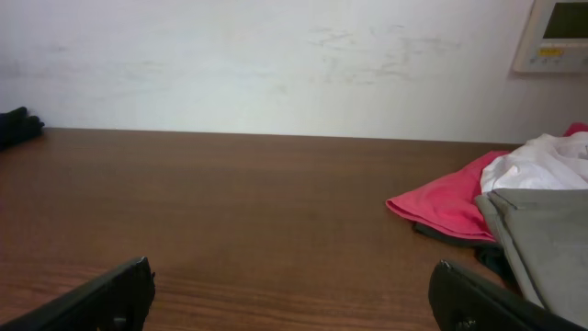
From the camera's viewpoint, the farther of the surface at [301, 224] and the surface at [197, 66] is the surface at [197, 66].
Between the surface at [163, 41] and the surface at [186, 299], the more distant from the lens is the surface at [163, 41].
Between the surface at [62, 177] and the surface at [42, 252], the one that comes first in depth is the surface at [42, 252].
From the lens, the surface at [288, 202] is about 429 mm away.
